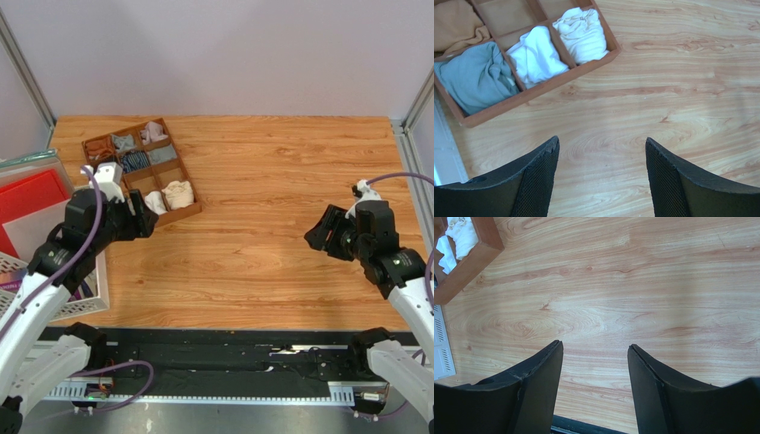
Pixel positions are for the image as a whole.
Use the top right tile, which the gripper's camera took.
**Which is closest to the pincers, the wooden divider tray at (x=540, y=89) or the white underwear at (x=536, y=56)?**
The wooden divider tray

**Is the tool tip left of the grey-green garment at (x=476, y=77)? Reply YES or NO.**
NO

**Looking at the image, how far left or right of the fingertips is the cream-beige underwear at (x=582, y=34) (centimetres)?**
3.4 cm left

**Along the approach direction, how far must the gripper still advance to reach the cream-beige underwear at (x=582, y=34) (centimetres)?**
22.2 cm

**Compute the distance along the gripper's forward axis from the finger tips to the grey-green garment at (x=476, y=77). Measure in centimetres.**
12.4 cm

